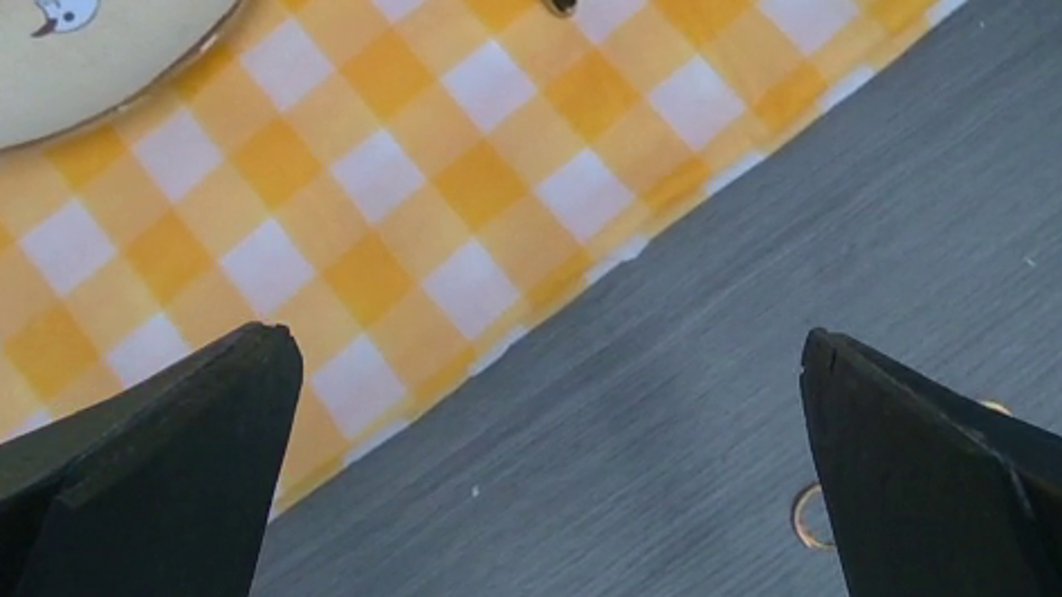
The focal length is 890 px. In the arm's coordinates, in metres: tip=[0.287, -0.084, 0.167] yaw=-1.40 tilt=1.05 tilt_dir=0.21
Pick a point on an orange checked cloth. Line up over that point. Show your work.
Orange checked cloth: pixel (407, 162)
Going straight down, the gripper lands at: (575, 364)
Error right in the picture ≈ -0.057 m
Error up in the picture ≈ 0.069 m
Picture right, in the arm's axes = (cos(yaw), sin(yaw)) = (cos(-1.40), sin(-1.40)) = (0.170, -0.985)
Picture up, in the arm's axes = (-sin(yaw), cos(yaw)) = (0.985, 0.170)
Move = error right · picture right + error up · picture up = -0.057 · (0.170, -0.985) + 0.069 · (0.985, 0.170) = (0.058, 0.068) m
New position = tip + move = (0.287, -0.084) + (0.058, 0.068) = (0.345, -0.016) m
Length of the move = √(0.058² + 0.068²) = 0.089 m
Lined up already (within 0.02 m)? 0.089 ≥ 0.02, so no
